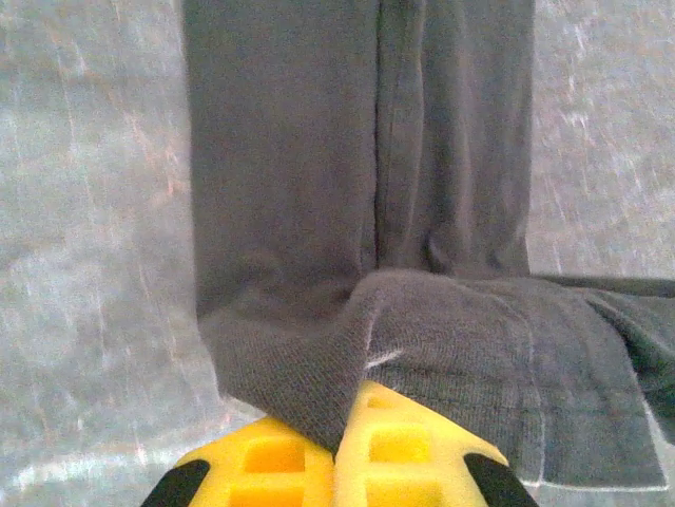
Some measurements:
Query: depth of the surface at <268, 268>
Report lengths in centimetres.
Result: 22.6
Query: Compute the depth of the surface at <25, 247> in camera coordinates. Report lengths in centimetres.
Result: 18.6
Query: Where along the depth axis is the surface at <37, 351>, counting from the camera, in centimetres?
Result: 18.7
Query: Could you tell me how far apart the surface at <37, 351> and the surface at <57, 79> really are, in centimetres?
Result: 12.5
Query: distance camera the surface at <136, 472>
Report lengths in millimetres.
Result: 203
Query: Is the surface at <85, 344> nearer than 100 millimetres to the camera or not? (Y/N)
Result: N.
